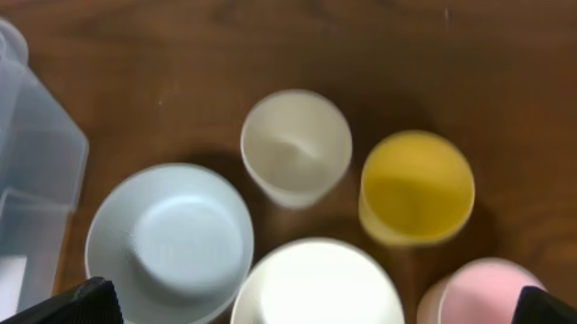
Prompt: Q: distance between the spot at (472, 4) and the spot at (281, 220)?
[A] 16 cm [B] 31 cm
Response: B

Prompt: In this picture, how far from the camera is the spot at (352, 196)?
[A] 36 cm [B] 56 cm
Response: A

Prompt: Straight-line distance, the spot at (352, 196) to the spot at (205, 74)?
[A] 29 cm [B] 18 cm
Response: B

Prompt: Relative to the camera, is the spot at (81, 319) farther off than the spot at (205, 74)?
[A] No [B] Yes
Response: A

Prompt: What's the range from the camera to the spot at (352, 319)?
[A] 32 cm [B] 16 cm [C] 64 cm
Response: A

